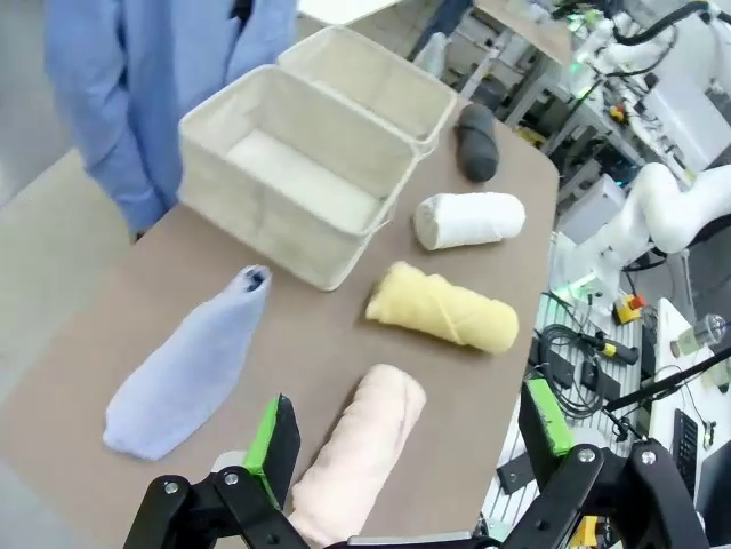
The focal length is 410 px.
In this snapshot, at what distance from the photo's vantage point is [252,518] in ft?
0.278

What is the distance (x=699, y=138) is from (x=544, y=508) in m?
2.457

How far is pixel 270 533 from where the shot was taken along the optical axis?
0.080 metres

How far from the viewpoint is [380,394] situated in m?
0.457

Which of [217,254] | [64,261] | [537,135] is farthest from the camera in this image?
[537,135]

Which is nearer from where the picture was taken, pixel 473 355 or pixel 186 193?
pixel 186 193

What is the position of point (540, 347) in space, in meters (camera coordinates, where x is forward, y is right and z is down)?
(0.861, 0.394, 0.151)

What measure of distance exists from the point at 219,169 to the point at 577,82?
235.1 cm

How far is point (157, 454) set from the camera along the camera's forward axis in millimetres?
377

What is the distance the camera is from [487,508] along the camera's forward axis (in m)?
0.655

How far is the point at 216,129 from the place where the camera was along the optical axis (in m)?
0.561

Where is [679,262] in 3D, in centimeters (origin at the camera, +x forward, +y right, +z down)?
(310.8, 296.8, -16.1)

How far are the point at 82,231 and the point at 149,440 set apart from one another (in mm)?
1321

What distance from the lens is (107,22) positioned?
393 mm

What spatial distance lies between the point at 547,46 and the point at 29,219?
2.592 meters

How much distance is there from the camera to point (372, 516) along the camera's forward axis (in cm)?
45.2

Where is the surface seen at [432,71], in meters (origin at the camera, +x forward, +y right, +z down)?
(0.772, 0.140, -0.428)

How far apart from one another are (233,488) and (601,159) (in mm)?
2649

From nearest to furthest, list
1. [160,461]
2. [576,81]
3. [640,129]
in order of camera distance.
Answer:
1. [160,461]
2. [640,129]
3. [576,81]

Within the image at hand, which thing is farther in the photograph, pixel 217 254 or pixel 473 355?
pixel 473 355

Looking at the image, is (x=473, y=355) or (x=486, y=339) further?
(x=473, y=355)

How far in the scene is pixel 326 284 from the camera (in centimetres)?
56.5

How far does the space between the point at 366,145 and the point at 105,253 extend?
3.908 feet
